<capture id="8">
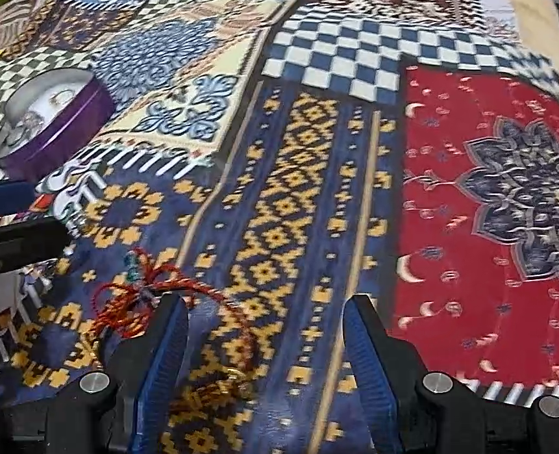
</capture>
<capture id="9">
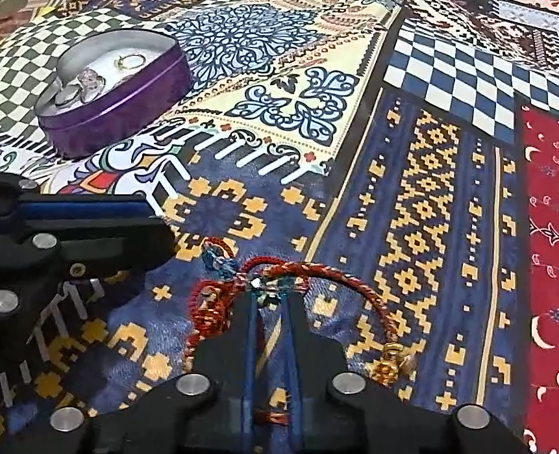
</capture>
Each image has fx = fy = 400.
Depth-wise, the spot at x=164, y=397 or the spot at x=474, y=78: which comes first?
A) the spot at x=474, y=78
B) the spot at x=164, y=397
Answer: B) the spot at x=164, y=397
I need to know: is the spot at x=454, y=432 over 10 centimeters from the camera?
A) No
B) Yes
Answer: A) No
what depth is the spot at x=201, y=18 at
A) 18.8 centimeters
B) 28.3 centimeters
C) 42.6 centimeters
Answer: B) 28.3 centimeters
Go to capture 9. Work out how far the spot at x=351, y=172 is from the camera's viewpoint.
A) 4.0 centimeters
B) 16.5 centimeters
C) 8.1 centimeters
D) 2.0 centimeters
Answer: B) 16.5 centimeters
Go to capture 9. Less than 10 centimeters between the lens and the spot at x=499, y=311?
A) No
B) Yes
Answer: A) No
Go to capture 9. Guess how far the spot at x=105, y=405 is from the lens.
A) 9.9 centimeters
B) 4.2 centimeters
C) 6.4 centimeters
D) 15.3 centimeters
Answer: A) 9.9 centimeters
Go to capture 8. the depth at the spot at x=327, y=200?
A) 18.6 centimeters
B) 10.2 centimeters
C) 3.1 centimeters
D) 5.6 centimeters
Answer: A) 18.6 centimeters
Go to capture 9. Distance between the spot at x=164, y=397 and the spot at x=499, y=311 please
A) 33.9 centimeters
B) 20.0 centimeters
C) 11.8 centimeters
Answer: C) 11.8 centimeters
